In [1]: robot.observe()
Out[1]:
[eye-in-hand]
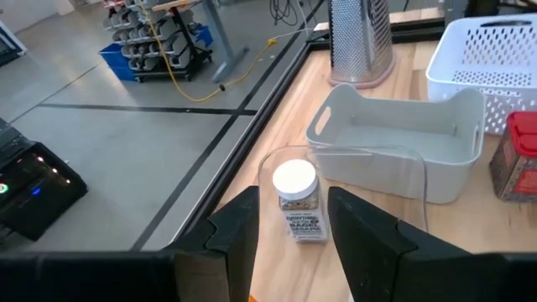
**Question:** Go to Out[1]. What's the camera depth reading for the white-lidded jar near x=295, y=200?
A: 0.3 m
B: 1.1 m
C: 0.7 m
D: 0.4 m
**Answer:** A

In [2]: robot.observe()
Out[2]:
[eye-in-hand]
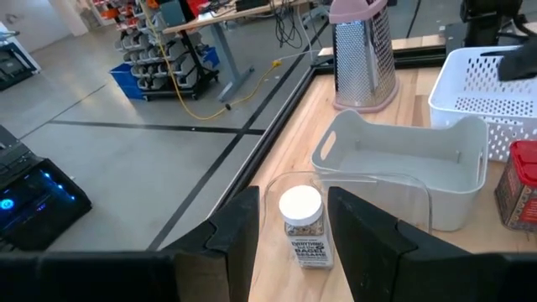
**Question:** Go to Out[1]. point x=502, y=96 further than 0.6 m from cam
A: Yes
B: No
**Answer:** B

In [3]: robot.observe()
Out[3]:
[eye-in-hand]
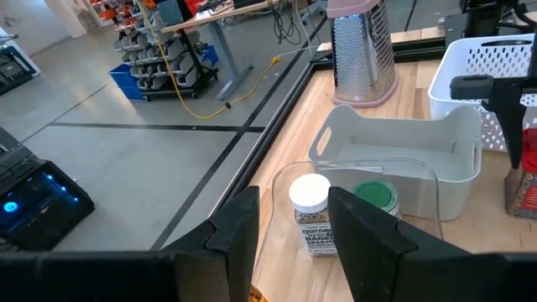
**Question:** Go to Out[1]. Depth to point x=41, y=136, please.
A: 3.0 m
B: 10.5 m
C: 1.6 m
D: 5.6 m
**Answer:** A

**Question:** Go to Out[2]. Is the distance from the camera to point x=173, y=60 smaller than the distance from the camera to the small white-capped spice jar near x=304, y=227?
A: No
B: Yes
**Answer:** A

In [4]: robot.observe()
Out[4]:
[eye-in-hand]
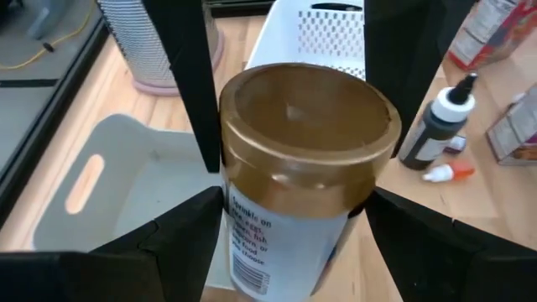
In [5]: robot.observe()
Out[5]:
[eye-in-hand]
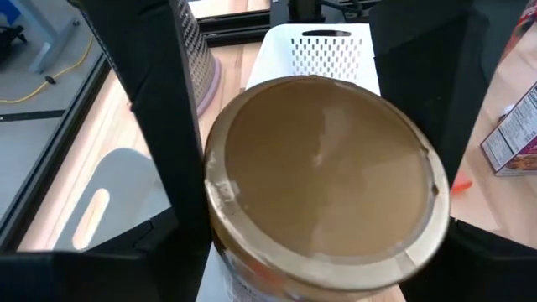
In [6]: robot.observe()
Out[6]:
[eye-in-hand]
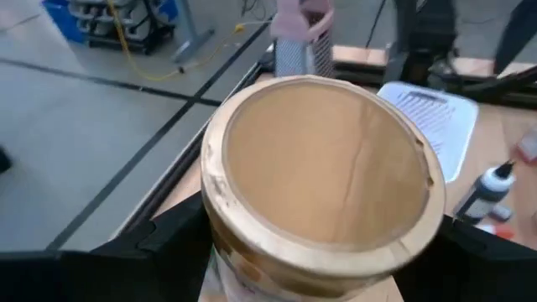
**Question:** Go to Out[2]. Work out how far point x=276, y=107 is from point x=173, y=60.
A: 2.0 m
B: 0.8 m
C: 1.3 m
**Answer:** C

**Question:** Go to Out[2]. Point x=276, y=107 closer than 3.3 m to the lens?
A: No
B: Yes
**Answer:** B

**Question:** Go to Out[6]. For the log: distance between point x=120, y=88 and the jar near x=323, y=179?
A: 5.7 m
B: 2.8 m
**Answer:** B

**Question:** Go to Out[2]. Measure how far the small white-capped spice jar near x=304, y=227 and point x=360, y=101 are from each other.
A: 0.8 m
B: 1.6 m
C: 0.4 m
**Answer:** C

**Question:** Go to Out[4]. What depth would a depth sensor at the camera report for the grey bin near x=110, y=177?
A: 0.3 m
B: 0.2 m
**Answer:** A

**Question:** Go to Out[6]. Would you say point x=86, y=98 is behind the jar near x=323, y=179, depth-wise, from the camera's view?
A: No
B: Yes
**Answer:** B

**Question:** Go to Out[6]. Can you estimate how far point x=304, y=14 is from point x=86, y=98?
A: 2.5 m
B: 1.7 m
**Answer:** A

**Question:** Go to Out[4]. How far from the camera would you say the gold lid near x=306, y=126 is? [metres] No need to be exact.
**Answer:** 0.1 m

